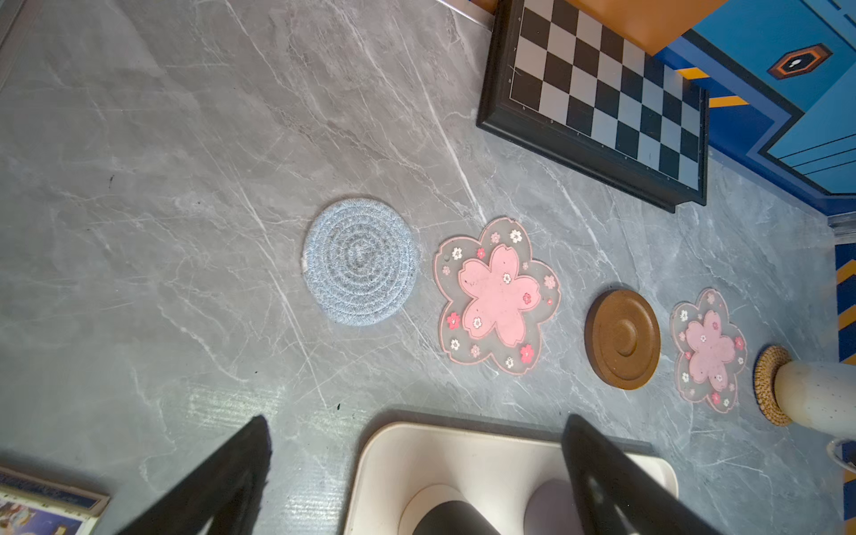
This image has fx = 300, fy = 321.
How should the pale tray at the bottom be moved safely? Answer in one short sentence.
Keep it level and lift it slowly with support on both sides so the things inside don't tip over.
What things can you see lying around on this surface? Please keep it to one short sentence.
I can see a checkered board, a round woven mat, two pink flower-shaped mats, a round brown disc, a pale tray holding a couple of items, and a pale cylinder on a woven base.
What is the separation between the fingertips and the blue-grey coaster located at [361, 262]? Give it in cm.
19.2 cm
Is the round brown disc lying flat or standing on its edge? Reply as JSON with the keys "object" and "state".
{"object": "round brown disc", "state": "lying flat"}
